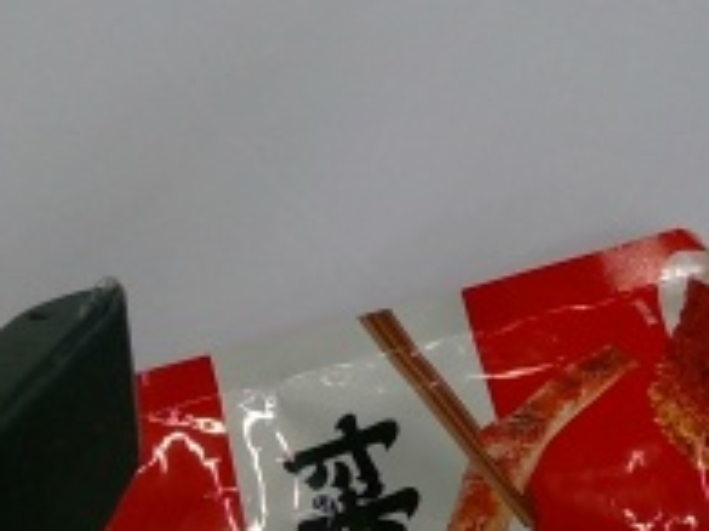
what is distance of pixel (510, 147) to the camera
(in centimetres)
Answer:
21
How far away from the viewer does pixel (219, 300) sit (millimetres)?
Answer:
198
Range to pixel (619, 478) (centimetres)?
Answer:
15
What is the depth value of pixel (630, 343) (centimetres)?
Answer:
16
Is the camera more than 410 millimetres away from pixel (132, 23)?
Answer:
no
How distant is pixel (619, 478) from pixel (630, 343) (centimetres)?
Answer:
3
